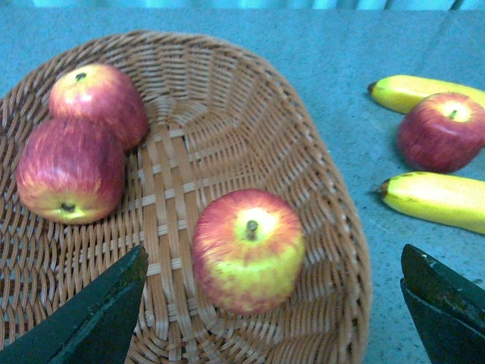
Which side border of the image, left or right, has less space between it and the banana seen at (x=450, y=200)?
right

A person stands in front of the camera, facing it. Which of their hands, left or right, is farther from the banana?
right

